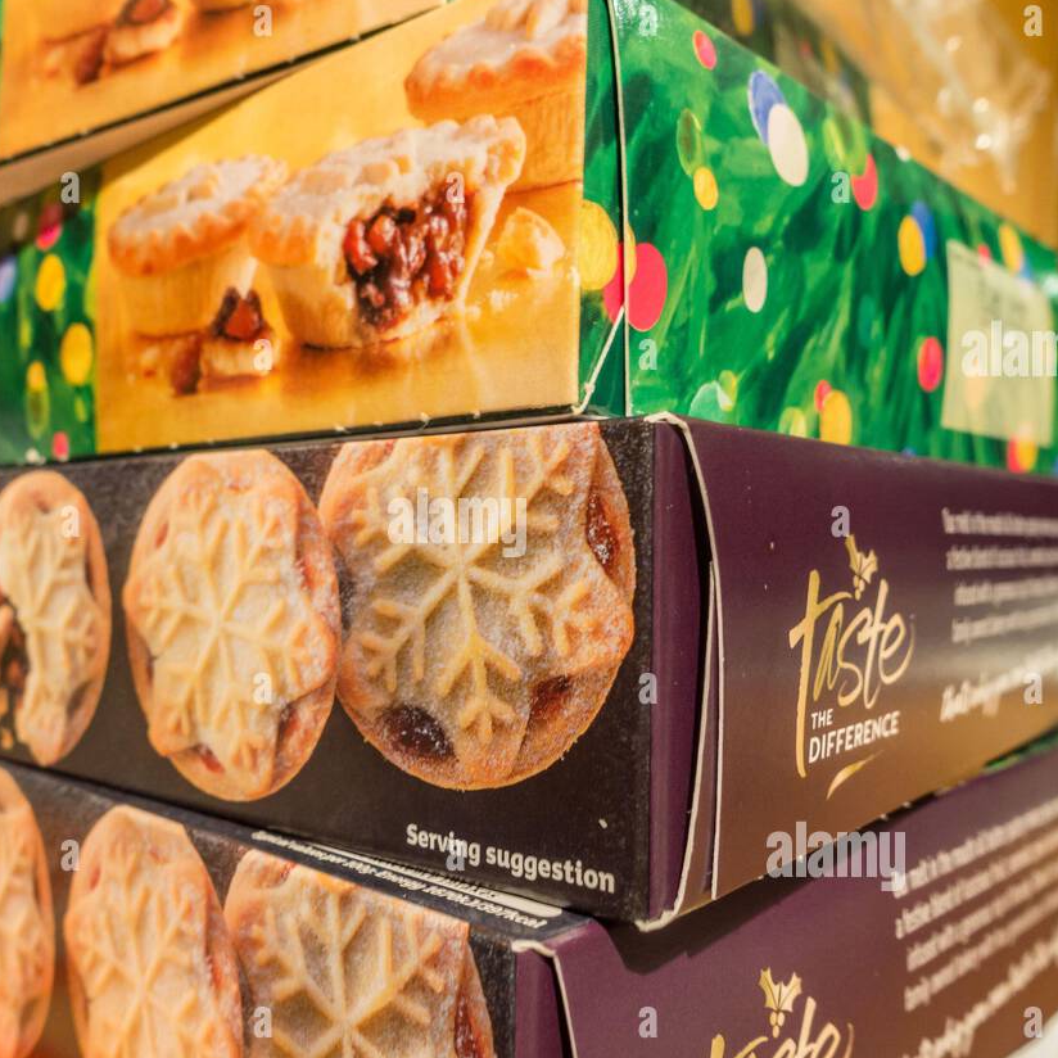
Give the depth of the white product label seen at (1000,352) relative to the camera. I'd estimate 30.8 centimetres.
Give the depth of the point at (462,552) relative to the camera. I'd estimate 19.8 centimetres.
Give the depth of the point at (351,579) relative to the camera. I'd estimate 21.2 centimetres.
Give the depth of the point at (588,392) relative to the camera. I'd estimate 18.9 centimetres.
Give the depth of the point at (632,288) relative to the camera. I'd estimate 19.2 centimetres.
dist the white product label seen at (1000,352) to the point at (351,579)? Best guess: 18.3 centimetres.
